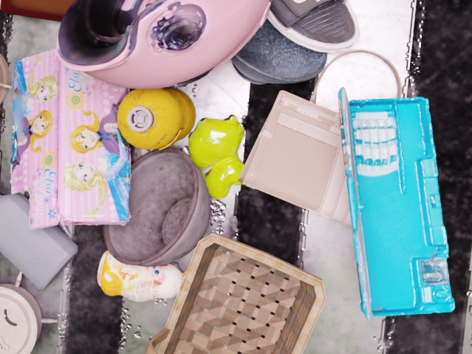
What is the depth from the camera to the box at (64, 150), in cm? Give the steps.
Edges: (55, 49), (55, 225)
Real span parallel to the image plane ~ 20.9 cm
Span in the image = 225 - 49 = 176 px
Focal length ~ 680 px
Depth = focal length * real span / span in the image = 680 * 20.9 / 176 = 80.7 cm
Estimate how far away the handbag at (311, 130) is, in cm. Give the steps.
Edges: (366, 49), (301, 208)
Real span parallel to the image plane ~ 19.6 cm
Span in the image = sqrt((366 - 301)**2 + (208 - 49)**2) = 172 px
Depth = focal length * real span / span in the image = 680 * 19.6 / 172 = 77.5 cm
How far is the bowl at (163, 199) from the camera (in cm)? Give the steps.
Edges: (157, 150), (157, 265)
Real span parallel to the image plane ~ 13.6 cm
Span in the image = 265 - 150 = 115 px
Depth = focal length * real span / span in the image = 680 * 13.6 / 115 = 80.4 cm
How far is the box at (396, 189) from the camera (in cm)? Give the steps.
Edges: (384, 99), (408, 314)
Real span parallel to the image plane ~ 22.4 cm
Span in the image = sqrt((408 - 384)**2 + (314 - 99)**2) = 216 px
Depth = focal length * real span / span in the image = 680 * 22.4 / 216 = 70.5 cm
